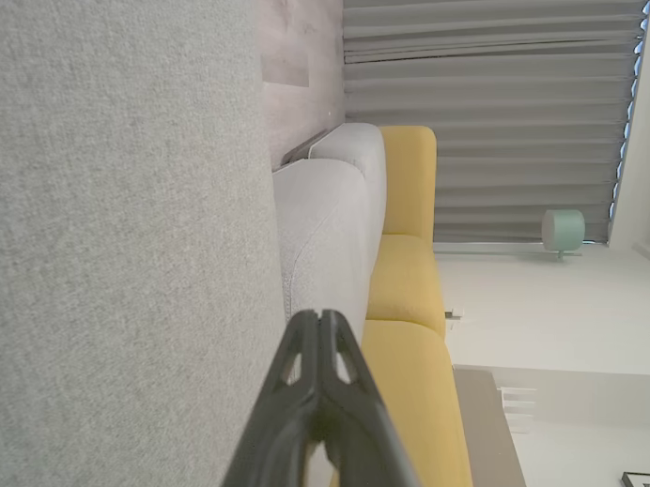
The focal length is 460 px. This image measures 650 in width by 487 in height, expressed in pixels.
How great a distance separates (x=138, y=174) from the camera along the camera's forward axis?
0.197 m

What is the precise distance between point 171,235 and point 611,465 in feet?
6.621

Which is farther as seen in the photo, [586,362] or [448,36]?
[448,36]

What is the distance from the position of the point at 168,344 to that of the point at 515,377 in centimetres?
198.6

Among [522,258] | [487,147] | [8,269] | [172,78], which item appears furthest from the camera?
[487,147]

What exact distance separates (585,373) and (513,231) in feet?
6.062

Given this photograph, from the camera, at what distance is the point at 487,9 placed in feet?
10.518

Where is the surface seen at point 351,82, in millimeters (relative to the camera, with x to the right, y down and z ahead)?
(192, -1145, 3401)

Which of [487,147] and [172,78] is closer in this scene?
[172,78]

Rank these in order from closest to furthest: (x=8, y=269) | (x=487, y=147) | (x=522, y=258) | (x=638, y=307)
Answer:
(x=8, y=269) → (x=638, y=307) → (x=522, y=258) → (x=487, y=147)

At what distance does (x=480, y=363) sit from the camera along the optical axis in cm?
191.2

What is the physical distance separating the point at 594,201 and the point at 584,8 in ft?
4.238

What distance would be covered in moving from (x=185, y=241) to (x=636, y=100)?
11.907ft

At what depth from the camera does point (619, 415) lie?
6.133 feet

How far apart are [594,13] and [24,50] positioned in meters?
3.797

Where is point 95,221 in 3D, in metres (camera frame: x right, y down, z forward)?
(-0.083, -0.008, 0.166)

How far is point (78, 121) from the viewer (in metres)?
0.161

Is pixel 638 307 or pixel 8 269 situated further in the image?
pixel 638 307

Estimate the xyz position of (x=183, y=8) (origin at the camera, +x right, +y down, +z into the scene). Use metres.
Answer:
(-0.075, -0.124, 0.252)

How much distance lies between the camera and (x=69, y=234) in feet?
0.501

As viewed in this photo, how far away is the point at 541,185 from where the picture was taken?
11.378 feet

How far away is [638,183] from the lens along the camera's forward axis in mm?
3187

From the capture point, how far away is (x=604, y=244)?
11.004 feet
